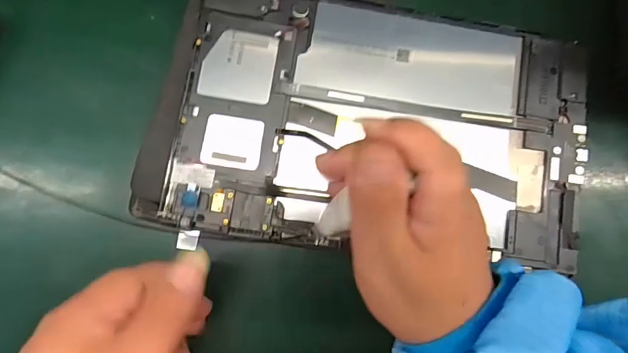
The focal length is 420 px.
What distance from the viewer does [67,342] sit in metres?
0.179

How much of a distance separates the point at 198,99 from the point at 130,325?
0.121 metres

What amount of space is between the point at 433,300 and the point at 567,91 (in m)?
0.168

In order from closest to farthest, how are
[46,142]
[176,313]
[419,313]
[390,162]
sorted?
[390,162] → [419,313] → [176,313] → [46,142]

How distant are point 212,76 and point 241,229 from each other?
9.0 centimetres

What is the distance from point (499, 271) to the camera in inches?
7.85

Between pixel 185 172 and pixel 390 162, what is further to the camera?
pixel 185 172

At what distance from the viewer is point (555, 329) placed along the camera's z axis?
16.7cm

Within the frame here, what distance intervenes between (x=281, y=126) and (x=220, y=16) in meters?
0.075

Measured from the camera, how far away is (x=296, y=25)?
9.60 inches

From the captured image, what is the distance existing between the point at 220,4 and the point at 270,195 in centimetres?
11.6

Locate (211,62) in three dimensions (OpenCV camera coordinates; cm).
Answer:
(-5.9, -6.7, 24.5)

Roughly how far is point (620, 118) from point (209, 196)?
27.0 centimetres

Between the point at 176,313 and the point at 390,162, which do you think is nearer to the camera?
the point at 390,162

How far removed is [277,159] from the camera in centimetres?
24.1

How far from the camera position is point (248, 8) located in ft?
0.807

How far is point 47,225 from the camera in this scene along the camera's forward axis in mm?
259

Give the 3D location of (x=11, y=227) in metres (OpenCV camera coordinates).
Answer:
(-0.174, 0.029, 0.258)

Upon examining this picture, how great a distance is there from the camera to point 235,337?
0.910 ft

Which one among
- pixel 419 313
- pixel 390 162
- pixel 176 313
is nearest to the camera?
pixel 390 162

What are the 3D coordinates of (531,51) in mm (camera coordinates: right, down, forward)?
(136, -78, 247)

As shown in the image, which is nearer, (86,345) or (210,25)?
(86,345)

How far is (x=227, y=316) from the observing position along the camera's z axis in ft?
0.921
